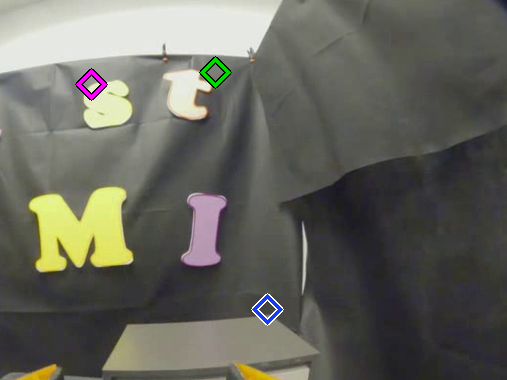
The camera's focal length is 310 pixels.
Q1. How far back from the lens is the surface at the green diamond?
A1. 53.1 in

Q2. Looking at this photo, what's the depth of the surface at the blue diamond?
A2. 42.1 in

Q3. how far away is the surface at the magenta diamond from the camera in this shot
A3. 45.5 in

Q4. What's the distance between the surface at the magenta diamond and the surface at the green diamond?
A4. 21.5 in

